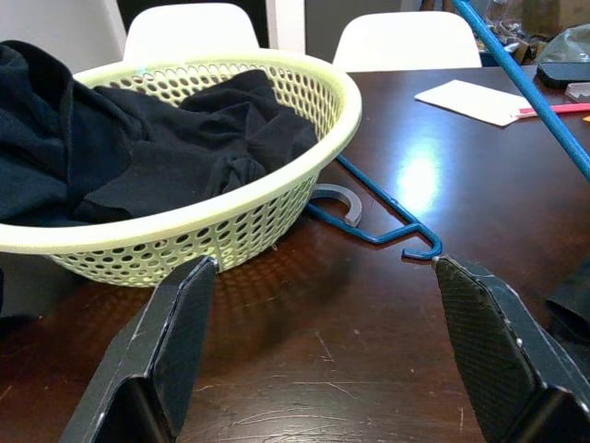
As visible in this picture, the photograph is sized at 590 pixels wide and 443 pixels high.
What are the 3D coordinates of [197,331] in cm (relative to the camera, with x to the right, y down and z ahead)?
(-2.4, 2.7, 9.2)

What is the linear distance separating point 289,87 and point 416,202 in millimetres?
167

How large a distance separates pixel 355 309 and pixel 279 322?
4.9cm

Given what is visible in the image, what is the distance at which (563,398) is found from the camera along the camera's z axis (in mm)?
62

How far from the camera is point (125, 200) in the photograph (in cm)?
26.7

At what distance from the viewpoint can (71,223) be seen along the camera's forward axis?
0.243 metres

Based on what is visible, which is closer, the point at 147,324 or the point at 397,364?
the point at 147,324

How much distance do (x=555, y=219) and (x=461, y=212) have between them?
73mm

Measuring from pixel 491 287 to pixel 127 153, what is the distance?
30.2 cm

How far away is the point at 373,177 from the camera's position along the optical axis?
368 millimetres

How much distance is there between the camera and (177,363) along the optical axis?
7.7 cm

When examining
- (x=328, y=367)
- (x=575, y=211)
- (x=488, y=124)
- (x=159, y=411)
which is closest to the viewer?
(x=159, y=411)

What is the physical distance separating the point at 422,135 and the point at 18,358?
41.8 cm

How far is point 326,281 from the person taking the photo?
26.0cm

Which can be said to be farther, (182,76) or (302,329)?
(182,76)

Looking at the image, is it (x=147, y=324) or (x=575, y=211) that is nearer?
(x=147, y=324)

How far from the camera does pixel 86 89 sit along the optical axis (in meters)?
0.292

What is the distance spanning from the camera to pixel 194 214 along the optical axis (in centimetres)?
17.2

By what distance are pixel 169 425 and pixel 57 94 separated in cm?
28.0

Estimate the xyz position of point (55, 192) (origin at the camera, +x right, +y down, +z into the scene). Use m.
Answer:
(-0.152, -0.017, 0.235)

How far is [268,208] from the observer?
8.49 inches

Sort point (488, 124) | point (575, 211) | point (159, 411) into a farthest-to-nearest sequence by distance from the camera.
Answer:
point (488, 124) > point (575, 211) > point (159, 411)

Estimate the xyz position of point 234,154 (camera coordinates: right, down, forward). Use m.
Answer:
(-0.057, -0.059, 0.342)
